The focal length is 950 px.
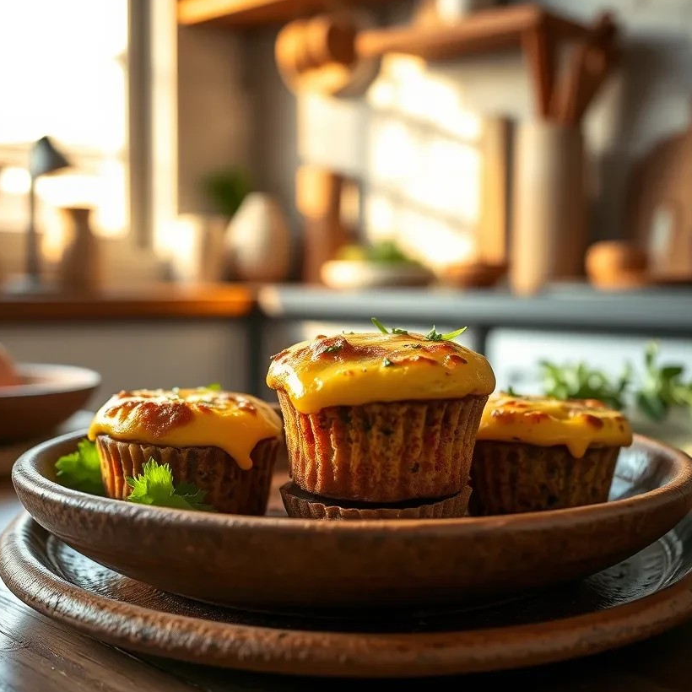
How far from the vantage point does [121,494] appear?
0.65 m

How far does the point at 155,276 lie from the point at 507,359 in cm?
185

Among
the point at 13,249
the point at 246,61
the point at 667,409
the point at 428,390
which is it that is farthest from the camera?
the point at 246,61

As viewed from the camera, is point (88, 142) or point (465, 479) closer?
point (465, 479)

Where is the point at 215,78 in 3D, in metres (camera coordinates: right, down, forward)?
(-0.54, -1.11, 3.95)

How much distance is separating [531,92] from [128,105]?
1.62 metres

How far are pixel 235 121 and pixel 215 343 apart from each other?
4.12ft

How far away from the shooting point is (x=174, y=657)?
444mm

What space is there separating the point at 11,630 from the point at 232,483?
7.6 inches

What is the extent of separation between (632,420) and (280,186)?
10.1ft

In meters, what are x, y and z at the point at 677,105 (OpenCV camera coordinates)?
(1.00, -0.72, 2.85)

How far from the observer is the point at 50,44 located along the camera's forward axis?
3581mm

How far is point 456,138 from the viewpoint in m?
3.41

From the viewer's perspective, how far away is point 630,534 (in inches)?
19.1

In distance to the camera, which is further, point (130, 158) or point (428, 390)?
point (130, 158)

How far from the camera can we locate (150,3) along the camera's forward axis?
12.6ft

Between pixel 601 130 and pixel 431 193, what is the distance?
0.69 metres

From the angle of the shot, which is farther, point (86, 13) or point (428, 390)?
point (86, 13)

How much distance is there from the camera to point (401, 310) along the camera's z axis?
2.76 metres

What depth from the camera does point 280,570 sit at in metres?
0.44

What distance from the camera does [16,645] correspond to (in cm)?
51

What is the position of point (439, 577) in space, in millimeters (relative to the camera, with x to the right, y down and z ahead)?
(44, 109, 444)

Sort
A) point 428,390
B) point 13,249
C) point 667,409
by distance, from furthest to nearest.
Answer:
1. point 13,249
2. point 667,409
3. point 428,390
